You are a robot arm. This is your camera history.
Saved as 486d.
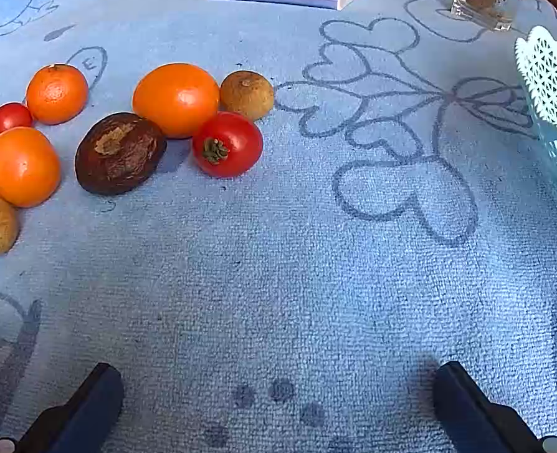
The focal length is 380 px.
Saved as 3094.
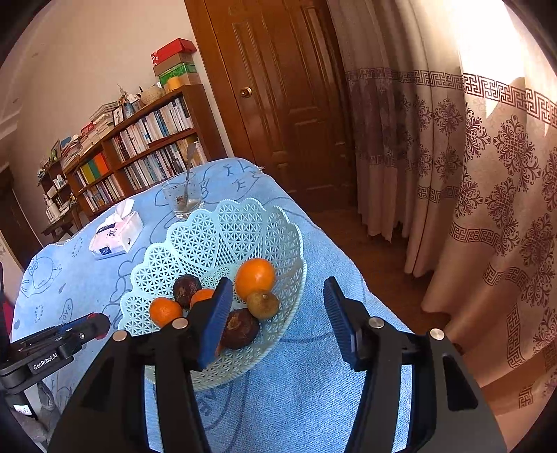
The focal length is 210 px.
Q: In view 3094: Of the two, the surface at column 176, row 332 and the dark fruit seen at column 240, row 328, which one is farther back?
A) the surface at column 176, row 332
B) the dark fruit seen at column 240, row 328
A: B)
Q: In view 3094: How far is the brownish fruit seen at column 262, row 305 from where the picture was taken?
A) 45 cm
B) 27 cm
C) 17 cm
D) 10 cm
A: C)
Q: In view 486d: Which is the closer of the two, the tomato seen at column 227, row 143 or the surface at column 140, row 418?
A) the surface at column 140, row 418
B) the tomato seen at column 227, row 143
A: A)
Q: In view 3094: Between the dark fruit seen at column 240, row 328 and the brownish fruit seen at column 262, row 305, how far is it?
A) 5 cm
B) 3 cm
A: B)
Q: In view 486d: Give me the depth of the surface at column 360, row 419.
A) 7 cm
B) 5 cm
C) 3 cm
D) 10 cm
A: D)
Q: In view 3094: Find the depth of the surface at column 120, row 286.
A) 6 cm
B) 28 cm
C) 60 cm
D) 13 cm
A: B)
